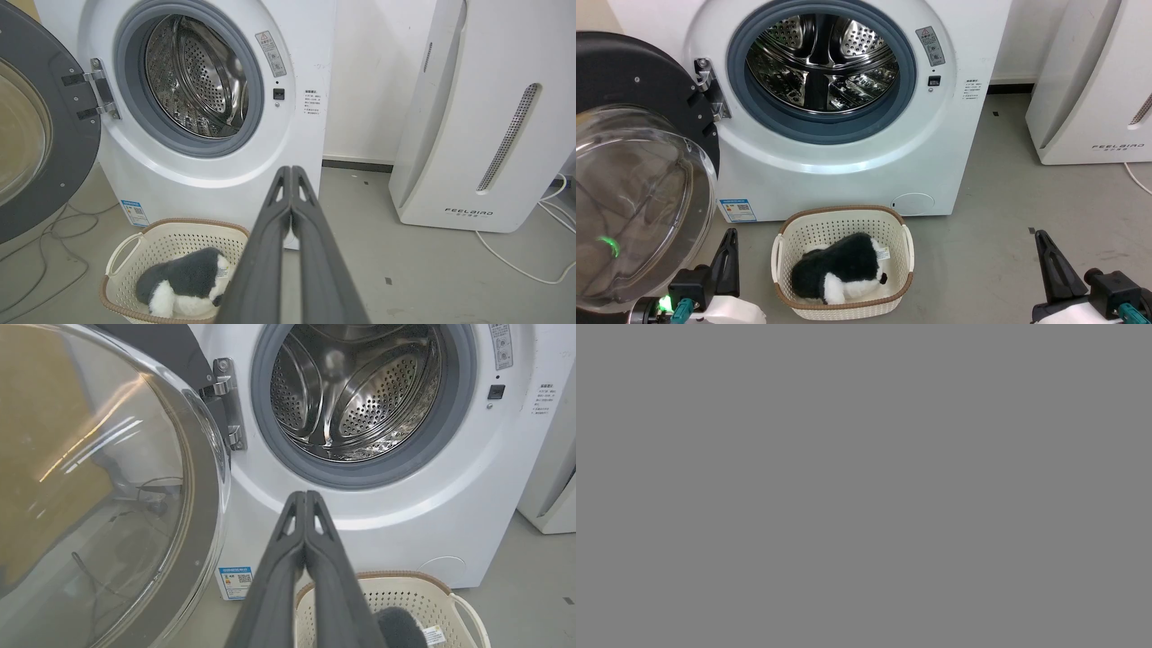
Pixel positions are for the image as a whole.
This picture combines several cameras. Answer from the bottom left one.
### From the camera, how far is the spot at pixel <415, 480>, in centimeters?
47.1 centimeters.

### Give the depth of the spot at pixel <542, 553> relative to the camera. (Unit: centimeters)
68.4 centimeters.

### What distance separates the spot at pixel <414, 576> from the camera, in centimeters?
50.7 centimeters.

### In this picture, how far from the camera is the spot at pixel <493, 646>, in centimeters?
50.9 centimeters.

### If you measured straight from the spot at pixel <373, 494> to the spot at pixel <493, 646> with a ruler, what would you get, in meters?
0.414 meters.

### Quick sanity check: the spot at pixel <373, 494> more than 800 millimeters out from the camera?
No.

